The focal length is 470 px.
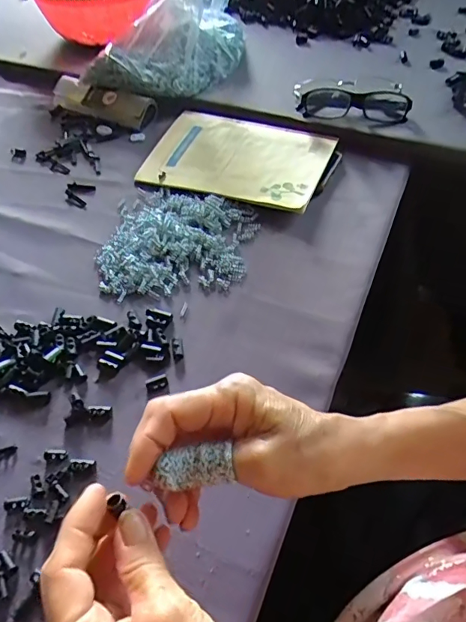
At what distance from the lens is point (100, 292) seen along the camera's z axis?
45.1 centimetres

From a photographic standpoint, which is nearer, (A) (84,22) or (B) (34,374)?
(B) (34,374)

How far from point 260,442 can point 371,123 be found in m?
0.478

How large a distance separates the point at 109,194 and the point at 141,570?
0.435 m

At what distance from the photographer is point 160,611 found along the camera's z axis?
19.0cm

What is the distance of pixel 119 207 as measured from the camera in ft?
1.735

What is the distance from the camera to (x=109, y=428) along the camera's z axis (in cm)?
36.2

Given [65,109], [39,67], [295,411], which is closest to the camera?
[295,411]

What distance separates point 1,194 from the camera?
561 mm

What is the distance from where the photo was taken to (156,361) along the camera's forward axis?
0.394m

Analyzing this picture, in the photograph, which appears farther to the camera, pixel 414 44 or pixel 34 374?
pixel 414 44

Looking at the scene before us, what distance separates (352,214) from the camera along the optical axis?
1.652 feet

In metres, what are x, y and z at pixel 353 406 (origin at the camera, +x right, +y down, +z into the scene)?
(0.231, 0.183, 0.894)

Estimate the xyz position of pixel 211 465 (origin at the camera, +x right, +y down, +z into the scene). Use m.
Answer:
(-0.011, 0.078, 0.235)

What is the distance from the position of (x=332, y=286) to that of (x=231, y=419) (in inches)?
9.38

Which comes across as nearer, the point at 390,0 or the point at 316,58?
the point at 316,58

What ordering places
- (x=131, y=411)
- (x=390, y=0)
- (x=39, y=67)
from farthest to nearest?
(x=390, y=0) → (x=39, y=67) → (x=131, y=411)

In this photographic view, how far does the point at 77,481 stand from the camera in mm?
336

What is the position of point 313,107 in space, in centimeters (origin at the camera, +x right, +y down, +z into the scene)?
(10.1, -25.4, 58.4)

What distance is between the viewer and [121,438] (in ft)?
1.172

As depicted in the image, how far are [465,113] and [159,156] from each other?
0.384 meters

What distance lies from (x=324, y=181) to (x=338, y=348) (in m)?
0.217

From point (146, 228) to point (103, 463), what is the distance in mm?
241
